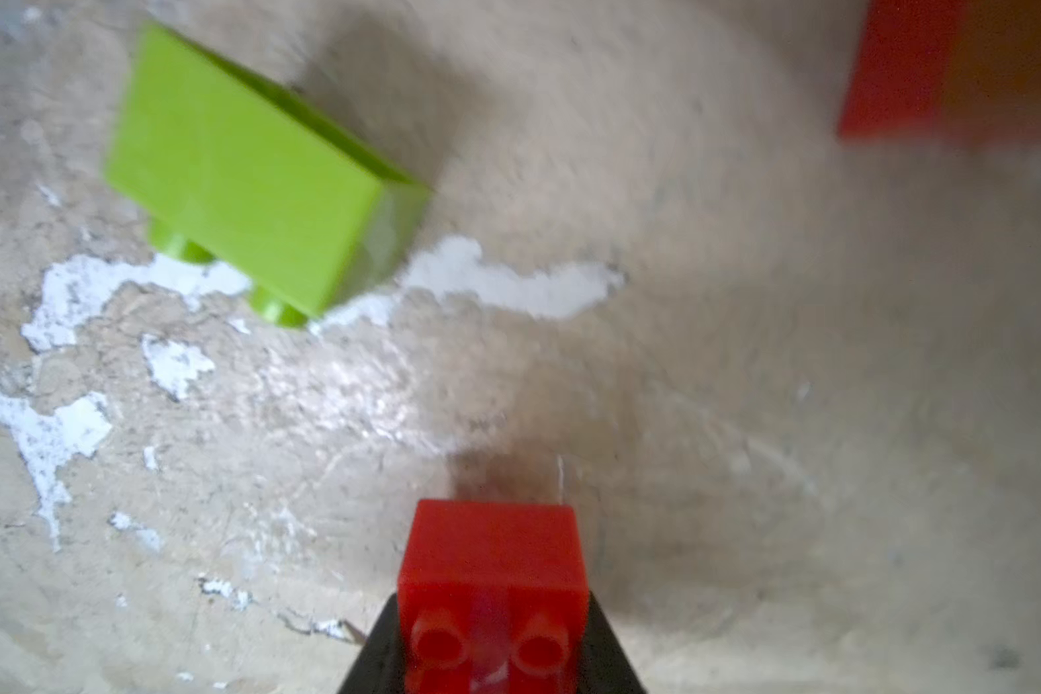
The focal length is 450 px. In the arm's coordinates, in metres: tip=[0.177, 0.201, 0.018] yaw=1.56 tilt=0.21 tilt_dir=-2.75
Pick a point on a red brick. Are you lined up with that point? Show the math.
Red brick: pixel (494, 557)
Spot straight below the gripper: (485, 617)
Offset right in the image ~ 0.003 m
Offset up in the image ~ 0.023 m
Image right, in the arm's axes = (cos(yaw), sin(yaw)) = (cos(1.56), sin(1.56)) = (0.011, 1.000)
Image up, in the arm's axes = (-sin(yaw), cos(yaw)) = (-1.000, 0.011)
Move = offset right * image right + offset up * image up = 0.003 * (0.011, 1.000) + 0.023 * (-1.000, 0.011) = (-0.023, 0.003) m
New position = tip + move = (0.177, 0.201) + (-0.023, 0.003) = (0.154, 0.204) m
Length of the move = sqrt((-0.023)**2 + 0.003**2) = 0.023 m
Lined up (within 0.02 m)? 0.023 >= 0.02, so no
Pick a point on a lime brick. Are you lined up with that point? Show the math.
Lime brick: pixel (256, 173)
Spot straight below the gripper: (485, 617)
Offset right in the image ~ -0.027 m
Offset up in the image ~ 0.080 m
Image right, in the arm's axes = (cos(yaw), sin(yaw)) = (cos(1.56), sin(1.56)) = (0.011, 1.000)
Image up, in the arm's axes = (-sin(yaw), cos(yaw)) = (-1.000, 0.011)
Move = offset right * image right + offset up * image up = -0.027 * (0.011, 1.000) + 0.080 * (-1.000, 0.011) = (-0.080, -0.026) m
New position = tip + move = (0.177, 0.201) + (-0.080, -0.026) = (0.097, 0.175) m
Length of the move = sqrt((-0.080)**2 + (-0.026)**2) = 0.084 m
Lined up (within 0.02 m)? 0.084 >= 0.02, so no
